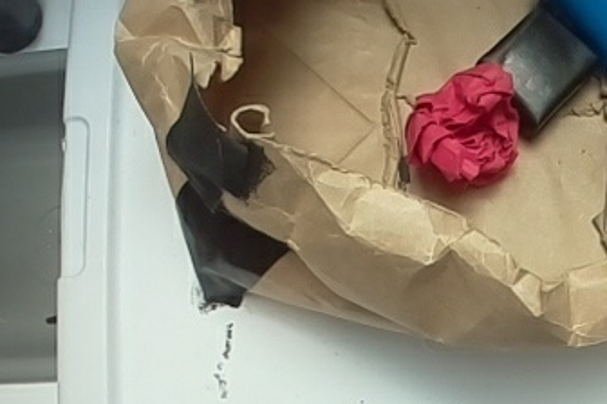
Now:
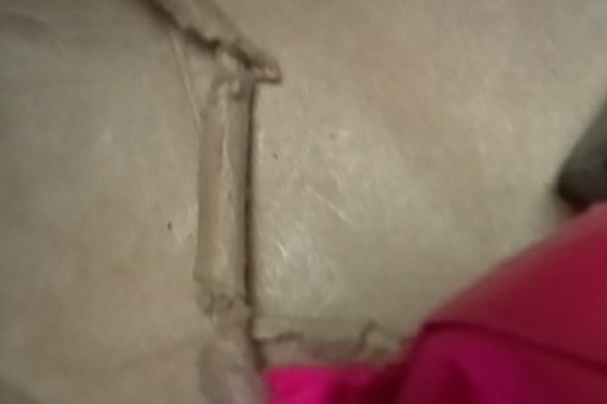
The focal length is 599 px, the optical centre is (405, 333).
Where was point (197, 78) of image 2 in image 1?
[398, 38]
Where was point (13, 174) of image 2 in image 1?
[351, 48]
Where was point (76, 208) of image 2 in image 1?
[363, 59]
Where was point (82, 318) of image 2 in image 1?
[358, 83]
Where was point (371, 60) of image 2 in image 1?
[437, 44]
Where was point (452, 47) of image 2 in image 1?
[456, 45]
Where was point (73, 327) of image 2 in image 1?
[355, 84]
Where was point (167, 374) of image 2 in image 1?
[374, 99]
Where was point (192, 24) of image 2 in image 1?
[399, 27]
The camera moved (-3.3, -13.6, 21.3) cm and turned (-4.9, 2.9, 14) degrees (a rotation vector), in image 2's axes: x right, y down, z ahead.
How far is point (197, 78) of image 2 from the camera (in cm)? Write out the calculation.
Same point in image 1: (398, 38)
Lens distortion: too large to triangulate
Depth by eye ≈ 6.6 cm
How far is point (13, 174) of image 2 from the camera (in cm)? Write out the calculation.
Same point in image 1: (351, 48)
Lens distortion: too large to triangulate
Depth by eye ≈ 6.6 cm
